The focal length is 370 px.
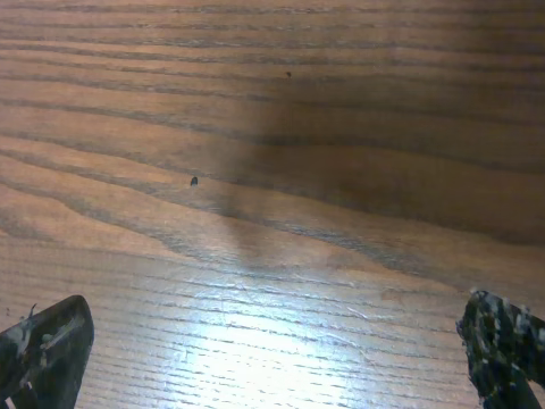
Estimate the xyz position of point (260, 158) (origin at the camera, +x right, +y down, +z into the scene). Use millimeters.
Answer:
(-5, -19, 152)

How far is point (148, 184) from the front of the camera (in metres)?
0.162

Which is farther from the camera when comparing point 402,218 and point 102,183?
point 102,183

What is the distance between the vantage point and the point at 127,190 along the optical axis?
0.164 m

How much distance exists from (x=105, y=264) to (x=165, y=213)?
0.124ft

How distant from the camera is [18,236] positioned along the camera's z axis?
175 mm

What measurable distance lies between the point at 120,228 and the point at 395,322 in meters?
0.123

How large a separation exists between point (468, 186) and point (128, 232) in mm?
141

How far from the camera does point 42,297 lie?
17.3 centimetres

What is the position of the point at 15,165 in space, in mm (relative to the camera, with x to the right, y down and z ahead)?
(-124, -19, 175)

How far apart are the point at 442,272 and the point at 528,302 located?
0.031 m

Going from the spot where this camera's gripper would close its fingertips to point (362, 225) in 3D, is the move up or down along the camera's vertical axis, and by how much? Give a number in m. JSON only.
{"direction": "up", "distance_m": 0.026}

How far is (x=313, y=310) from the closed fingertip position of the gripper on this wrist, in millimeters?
57

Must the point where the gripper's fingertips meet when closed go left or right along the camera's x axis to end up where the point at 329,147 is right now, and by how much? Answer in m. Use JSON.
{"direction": "right", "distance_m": 0.024}

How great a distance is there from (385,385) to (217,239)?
89 mm

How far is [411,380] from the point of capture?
0.142 meters

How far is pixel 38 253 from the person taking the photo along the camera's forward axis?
173 mm

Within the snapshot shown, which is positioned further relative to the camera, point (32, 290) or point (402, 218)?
point (32, 290)

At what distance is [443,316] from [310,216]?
63 millimetres

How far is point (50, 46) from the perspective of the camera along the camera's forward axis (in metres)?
0.170

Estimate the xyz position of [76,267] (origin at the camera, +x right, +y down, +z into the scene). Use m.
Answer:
(-0.091, 0.029, 0.169)

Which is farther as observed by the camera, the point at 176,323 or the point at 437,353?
the point at 176,323

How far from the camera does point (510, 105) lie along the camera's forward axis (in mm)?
134

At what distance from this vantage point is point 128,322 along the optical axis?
0.539ft

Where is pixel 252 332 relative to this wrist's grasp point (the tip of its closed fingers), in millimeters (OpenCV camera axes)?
(-8, 19, 59)
